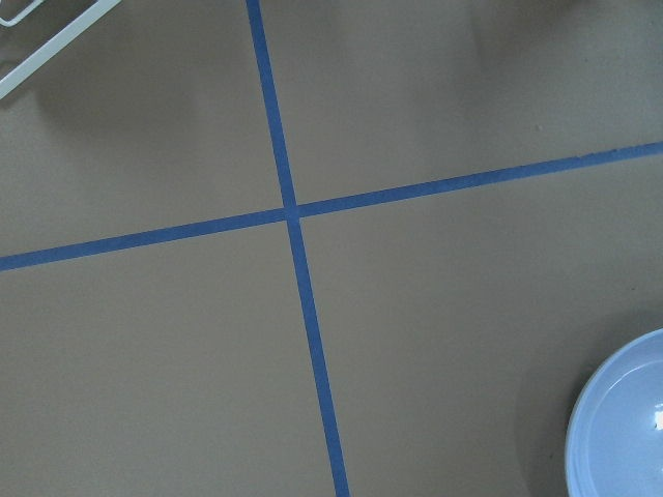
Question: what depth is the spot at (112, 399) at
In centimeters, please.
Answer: 34.5 cm.

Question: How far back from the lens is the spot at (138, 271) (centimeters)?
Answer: 35.2 cm.

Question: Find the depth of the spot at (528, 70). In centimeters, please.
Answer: 38.3 cm.

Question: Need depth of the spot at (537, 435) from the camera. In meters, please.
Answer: 0.365 m.

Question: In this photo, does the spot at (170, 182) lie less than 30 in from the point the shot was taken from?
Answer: Yes.

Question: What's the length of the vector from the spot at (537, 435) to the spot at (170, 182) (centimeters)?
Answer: 33.5 cm.

